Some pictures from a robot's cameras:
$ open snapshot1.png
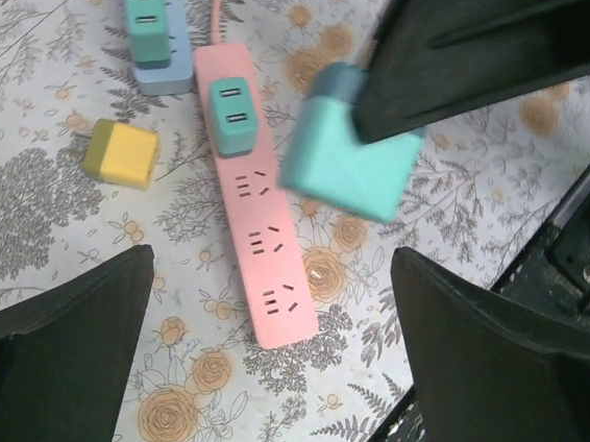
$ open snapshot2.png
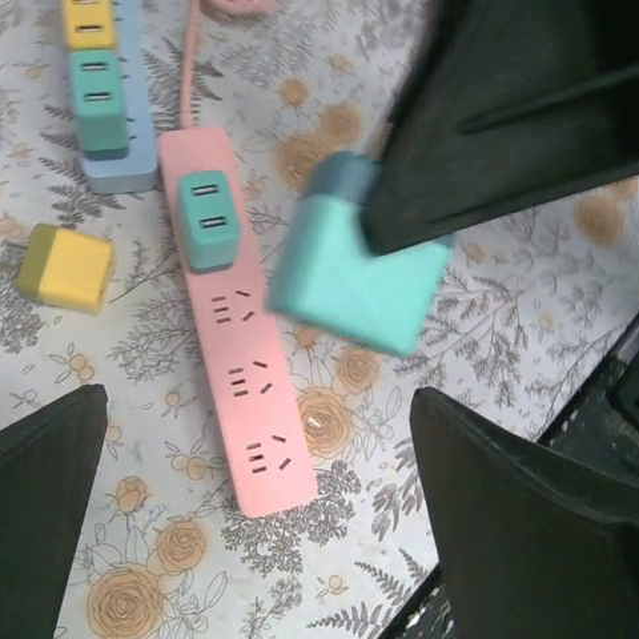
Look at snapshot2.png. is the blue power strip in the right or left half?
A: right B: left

B

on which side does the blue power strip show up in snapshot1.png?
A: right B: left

B

